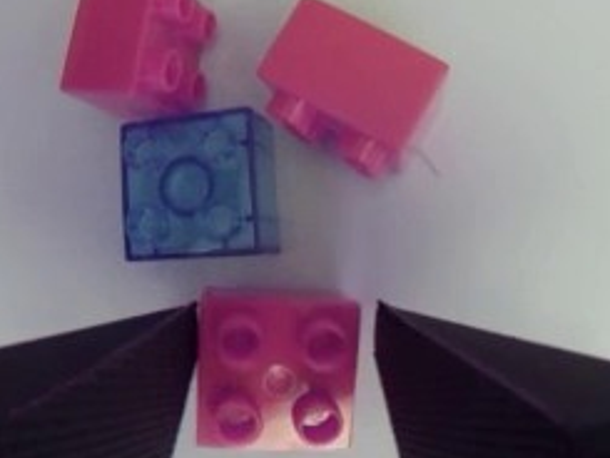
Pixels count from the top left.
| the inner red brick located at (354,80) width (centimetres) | 3.1 |
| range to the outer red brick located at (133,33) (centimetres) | 11.2 |
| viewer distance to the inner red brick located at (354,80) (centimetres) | 10.2 |
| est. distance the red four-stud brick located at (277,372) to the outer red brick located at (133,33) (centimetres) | 8.3 |
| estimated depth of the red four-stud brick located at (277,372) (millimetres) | 129 |
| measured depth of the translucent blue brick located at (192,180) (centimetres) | 11.8 |
